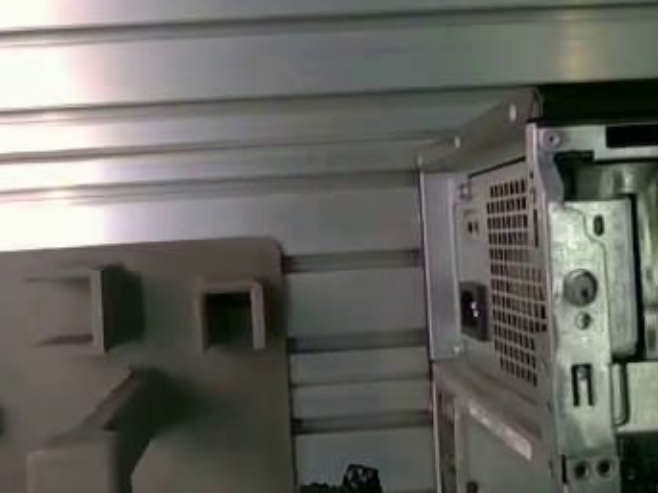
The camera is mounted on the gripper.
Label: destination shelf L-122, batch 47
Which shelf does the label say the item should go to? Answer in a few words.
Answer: Shelf L-122
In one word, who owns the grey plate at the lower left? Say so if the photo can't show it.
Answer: Unknown
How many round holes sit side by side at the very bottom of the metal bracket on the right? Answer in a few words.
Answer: Two holes
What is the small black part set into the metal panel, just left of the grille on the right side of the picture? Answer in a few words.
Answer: A power socket
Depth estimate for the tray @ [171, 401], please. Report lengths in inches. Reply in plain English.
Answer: I'd say 14.4in.
